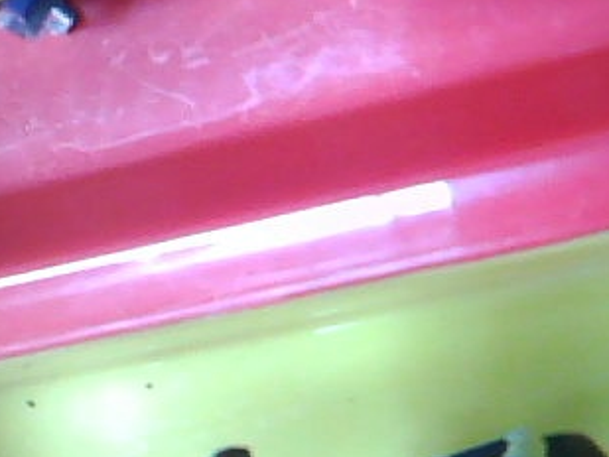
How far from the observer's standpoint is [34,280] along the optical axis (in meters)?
0.15

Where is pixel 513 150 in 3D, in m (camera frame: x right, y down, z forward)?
(0.028, -0.010, 0.128)

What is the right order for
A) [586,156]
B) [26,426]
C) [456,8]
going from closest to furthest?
[586,156]
[456,8]
[26,426]

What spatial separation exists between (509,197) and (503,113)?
1.8 centimetres

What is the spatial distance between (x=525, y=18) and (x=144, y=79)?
6.4cm

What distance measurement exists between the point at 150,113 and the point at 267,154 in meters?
0.03

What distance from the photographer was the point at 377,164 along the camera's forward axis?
0.14 metres

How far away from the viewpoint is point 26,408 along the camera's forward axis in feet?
0.61

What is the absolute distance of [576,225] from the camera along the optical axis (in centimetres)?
12.6

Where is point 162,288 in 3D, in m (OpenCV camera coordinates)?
(-0.020, 0.009, 0.141)

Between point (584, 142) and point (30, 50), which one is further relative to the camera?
point (30, 50)

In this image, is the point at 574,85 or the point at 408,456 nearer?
the point at 574,85

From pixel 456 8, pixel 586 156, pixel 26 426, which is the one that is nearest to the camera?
pixel 586 156

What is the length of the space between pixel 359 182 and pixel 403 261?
1.3 cm

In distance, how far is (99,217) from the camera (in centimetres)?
15.2

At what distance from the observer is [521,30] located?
0.15 meters

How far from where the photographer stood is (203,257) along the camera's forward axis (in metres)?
0.14

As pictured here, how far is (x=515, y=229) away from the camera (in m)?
0.13

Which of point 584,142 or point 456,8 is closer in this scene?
point 584,142

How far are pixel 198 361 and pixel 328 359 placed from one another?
0.02 meters

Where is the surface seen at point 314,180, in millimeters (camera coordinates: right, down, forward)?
(1, -7, 140)

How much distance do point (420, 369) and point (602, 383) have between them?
3.1cm

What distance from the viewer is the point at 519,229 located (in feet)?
0.42
